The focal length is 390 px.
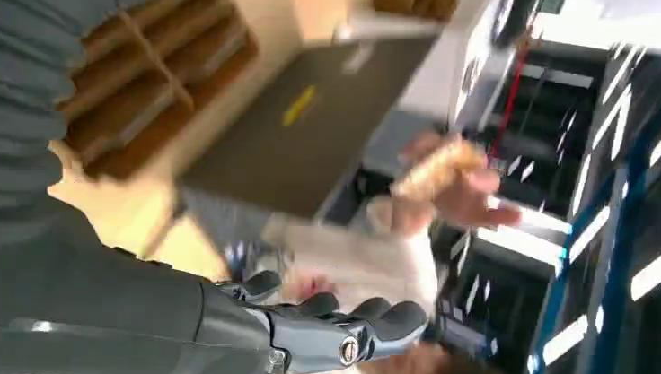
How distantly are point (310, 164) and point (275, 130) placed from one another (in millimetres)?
105

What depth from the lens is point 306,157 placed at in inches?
17.64

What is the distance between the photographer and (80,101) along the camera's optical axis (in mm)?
277

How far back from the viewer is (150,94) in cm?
31.8

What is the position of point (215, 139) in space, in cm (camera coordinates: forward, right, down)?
(55.8, -16.5, -6.8)

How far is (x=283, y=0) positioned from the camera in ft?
1.91

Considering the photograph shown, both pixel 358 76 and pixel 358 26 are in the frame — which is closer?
pixel 358 76

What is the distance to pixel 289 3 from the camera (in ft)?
1.96

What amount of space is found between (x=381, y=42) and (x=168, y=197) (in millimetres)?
378

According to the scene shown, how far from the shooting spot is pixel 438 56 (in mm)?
744

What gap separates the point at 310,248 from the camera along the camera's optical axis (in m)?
0.91

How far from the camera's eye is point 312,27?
683mm

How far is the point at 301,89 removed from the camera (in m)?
0.57

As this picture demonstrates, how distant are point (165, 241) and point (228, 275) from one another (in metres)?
0.20

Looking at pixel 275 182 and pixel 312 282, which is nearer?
pixel 275 182

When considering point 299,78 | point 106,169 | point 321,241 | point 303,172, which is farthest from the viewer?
point 321,241

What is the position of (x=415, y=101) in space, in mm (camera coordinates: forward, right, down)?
(855, 184, -185)

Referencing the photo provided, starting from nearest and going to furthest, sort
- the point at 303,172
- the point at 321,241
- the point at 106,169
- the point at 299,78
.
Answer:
the point at 106,169
the point at 303,172
the point at 299,78
the point at 321,241

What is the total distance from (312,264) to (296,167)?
1.669 feet

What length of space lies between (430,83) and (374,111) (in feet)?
1.27

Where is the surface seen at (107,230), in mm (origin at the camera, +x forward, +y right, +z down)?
(447, -261, 52)

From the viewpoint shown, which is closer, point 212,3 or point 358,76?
point 212,3

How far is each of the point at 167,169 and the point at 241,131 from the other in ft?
0.37
